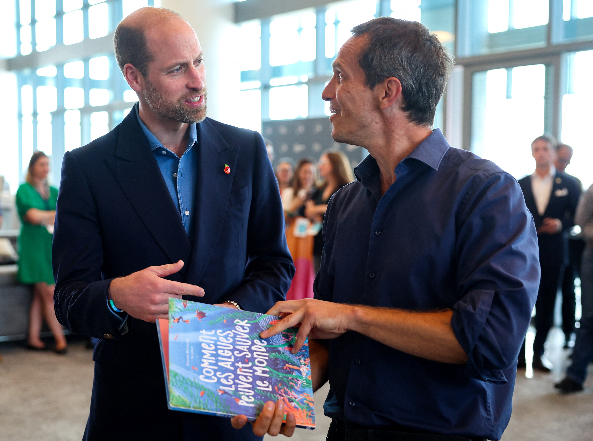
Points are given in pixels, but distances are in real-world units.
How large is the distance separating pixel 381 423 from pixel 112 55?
40.2 ft

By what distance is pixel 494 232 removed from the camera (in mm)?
1106

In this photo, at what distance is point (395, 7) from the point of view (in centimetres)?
823

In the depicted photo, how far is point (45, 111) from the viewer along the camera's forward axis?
14125mm

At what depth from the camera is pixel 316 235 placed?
562 centimetres

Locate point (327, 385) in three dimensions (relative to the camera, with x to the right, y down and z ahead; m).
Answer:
(0.25, 1.33, 4.39)

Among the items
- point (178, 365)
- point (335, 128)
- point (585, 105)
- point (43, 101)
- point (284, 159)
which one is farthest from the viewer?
point (43, 101)

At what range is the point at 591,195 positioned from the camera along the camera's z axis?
157 inches

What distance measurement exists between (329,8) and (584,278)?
19.4 feet

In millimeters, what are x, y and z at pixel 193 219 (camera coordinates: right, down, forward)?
(-286, -3, 1516)

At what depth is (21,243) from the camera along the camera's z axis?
16.5 feet

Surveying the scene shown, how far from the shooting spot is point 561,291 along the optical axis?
5.38 m

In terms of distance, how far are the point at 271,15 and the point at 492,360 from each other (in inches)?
347

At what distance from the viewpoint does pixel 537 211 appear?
4.61m

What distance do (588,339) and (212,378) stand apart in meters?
3.82

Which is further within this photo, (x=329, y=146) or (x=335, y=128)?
(x=329, y=146)

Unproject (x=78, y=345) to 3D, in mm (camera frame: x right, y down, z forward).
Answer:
(-2169, 1245, 5426)

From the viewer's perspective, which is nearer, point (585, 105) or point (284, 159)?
point (585, 105)

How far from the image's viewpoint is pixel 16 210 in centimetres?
873

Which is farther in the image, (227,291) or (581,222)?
(581,222)

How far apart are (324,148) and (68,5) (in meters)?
8.04

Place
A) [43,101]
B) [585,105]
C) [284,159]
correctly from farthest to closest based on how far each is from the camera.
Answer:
[43,101] > [284,159] > [585,105]

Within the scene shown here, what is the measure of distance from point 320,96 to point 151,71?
27.3 ft
